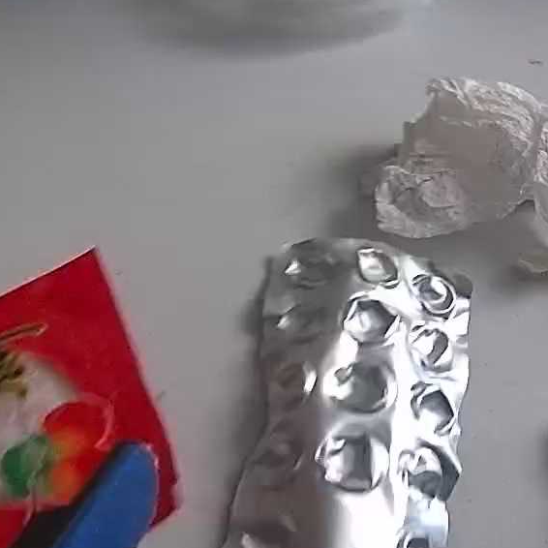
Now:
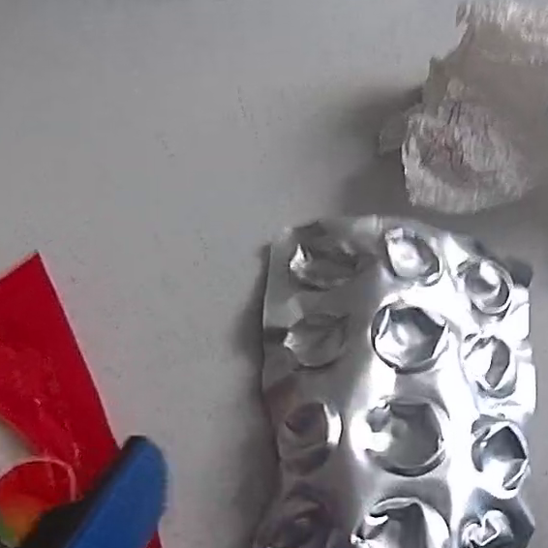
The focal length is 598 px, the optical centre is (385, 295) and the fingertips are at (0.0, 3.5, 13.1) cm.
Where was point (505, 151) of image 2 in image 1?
[455, 193]
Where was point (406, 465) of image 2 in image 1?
[359, 406]
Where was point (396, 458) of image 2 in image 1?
[353, 402]
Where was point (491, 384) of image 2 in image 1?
[431, 362]
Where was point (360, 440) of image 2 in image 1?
[328, 389]
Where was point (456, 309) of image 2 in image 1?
[408, 307]
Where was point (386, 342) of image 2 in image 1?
[353, 323]
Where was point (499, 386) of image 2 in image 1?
[437, 364]
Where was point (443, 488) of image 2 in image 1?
[387, 427]
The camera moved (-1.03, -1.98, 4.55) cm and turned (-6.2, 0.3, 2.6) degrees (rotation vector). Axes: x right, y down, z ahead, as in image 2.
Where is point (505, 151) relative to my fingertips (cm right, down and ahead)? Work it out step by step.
Same point in image 1: (455, 193)
Lens distortion: small
Without the rotation = (455, 193) rotated by (6.2, -0.3, -2.6) degrees = (447, 122)
Parallax in x = 447 - 505 = -58 px
Pixels from centre = 447 - 385 = 62 px
Depth = (focal length * move right - pixels from centre * move ahead) / parallax = (598 * (-1.03) - 62 * 4.55) / (-58) = (-615.94 - 282.1) / (-58) = -898.04 / (-58) = 15.5 cm
Right of the camera ~ 3.2 cm
Down from the camera ~ -3.9 cm
Offset = (right, down, depth) - fingertips = (3.2, -3.9, 15.5) - (0.0, 3.5, 13.1) = (3.2, -7.4, 2.4) cm
Between the fingers? no
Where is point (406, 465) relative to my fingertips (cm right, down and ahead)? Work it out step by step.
Same point in image 1: (359, 406)
Lens distortion: small
Without the rotation = (359, 406) rotated by (6.2, -0.3, -2.6) degrees = (360, 341)
Parallax in y = 341 - 465 = -124 px
Pixels from centre = 341 - 295 = 46 px
Depth = (focal length * move down - pixels from centre * move ahead) / parallax = (598 * (-1.98) - 46 * 4.55) / (-124) = (-1184.04 - 209.3) / (-124) = -1393.34 / (-124) = 11.2 cm
Right of the camera = (x - centre x) * depth / focal length = (406 - 385) * 11.2 / 598 = 0.4 cm
Down from the camera = (y - centre y) * depth / focal length = (465 - 295) * 11.2 / 598 = 3.2 cm
Offset = (right, down, depth) - fingertips = (0.4, 3.2, 11.2) - (0.0, 3.5, 13.1) = (0.4, -0.3, -1.9) cm
Between the fingers? yes
